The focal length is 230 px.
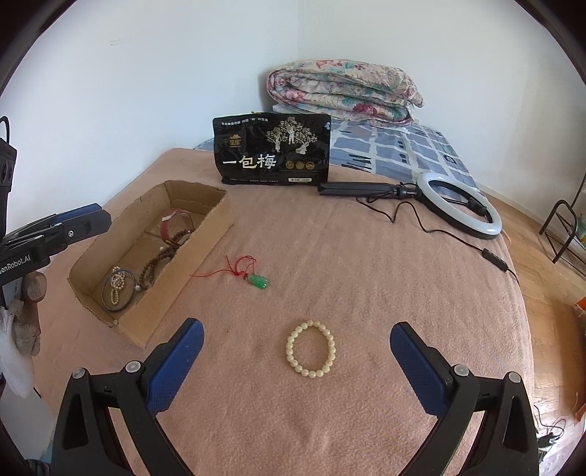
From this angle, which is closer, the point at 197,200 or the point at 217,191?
the point at 217,191

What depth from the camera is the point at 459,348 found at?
21.5 centimetres

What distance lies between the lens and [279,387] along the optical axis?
20.0 cm

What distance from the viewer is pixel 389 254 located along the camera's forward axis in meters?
0.328

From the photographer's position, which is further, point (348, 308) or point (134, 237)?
point (134, 237)

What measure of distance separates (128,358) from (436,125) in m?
1.757

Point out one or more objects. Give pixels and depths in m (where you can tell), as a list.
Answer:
- black snack bag [273,149]: 0.413 m
- ring light [460,204]
- red-strapped watch [171,227]
- cream bead bracelet [310,348]
- pink blanket [366,286]: 0.286 m
- cardboard box [154,256]: 0.313 m

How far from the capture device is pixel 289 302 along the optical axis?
0.271 metres

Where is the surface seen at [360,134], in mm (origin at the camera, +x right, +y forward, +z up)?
(268, 793, 487)

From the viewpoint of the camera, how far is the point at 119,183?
0.468 meters

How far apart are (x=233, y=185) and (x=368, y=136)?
627mm

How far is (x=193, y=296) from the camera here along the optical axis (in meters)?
0.272

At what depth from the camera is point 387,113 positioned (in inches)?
33.02

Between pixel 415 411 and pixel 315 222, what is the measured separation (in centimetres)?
31.6

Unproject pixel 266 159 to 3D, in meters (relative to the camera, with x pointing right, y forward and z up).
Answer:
(-0.057, 0.425, 0.193)

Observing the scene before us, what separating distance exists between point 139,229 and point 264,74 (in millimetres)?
1058

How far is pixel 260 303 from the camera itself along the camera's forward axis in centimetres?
26.9

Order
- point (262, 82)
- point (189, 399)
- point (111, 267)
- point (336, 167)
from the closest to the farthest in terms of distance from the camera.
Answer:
1. point (189, 399)
2. point (111, 267)
3. point (336, 167)
4. point (262, 82)
